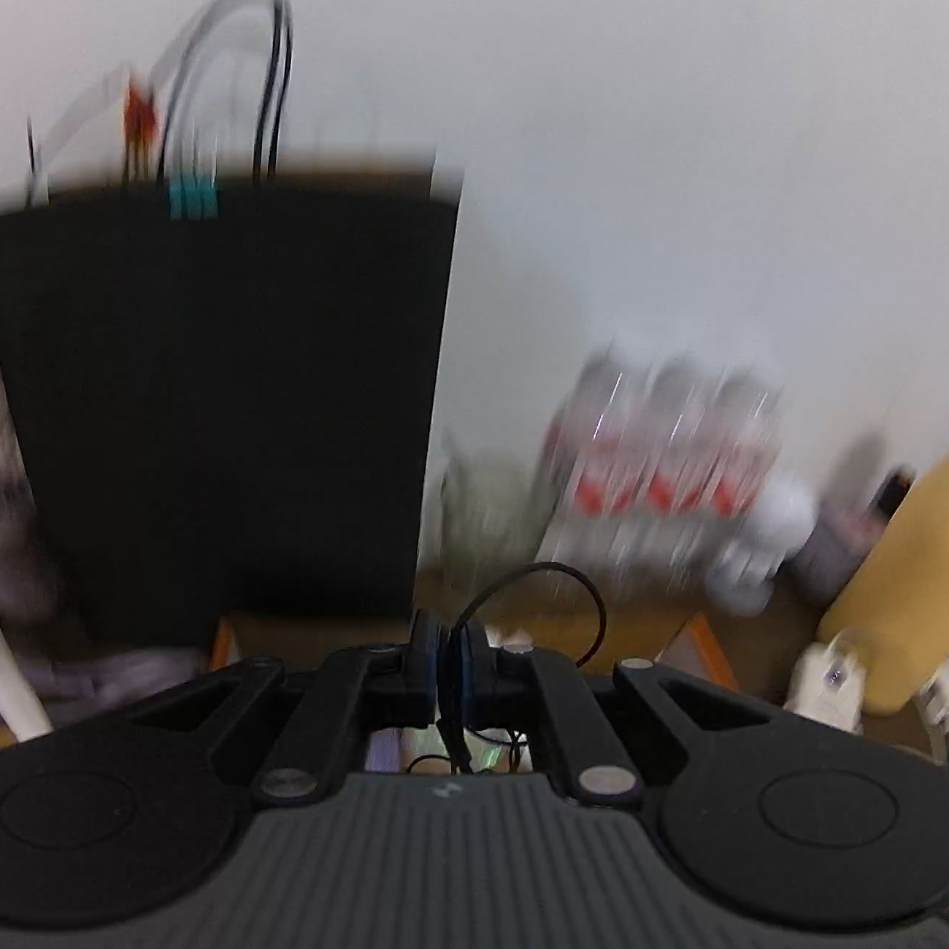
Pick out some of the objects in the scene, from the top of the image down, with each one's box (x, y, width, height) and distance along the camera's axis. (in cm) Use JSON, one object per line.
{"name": "clear plastic water bottle", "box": [543, 350, 107, 222], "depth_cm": 37.7}
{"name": "clear plastic water bottle", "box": [640, 358, 76, 218], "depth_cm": 38.8}
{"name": "clear plastic water bottle", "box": [702, 372, 77, 146], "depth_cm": 39.0}
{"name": "white power adapter", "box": [785, 641, 80, 93], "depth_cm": 35.7}

